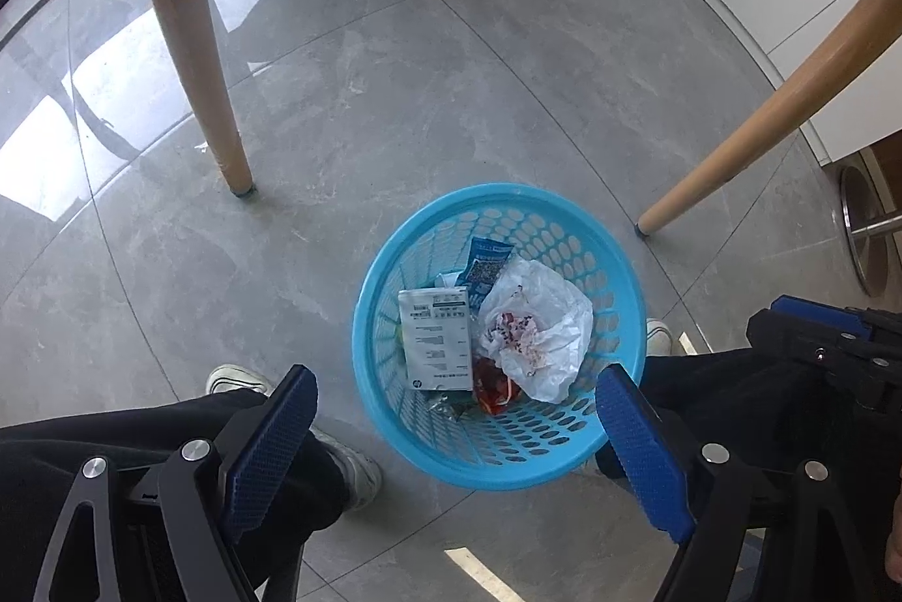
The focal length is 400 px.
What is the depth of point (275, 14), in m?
0.618
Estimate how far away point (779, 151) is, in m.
0.801
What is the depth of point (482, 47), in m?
0.673
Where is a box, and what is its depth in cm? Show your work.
Location: (436, 317)
Edges: (403, 341), (469, 337)
Apparent span = sqrt((469 - 403)^2 + (341 - 337)^2) = 66 px
True span ≈ 7.4 cm
Depth = focal length * true span / apparent span = 400 * 7.4 / 66 = 44.8 cm
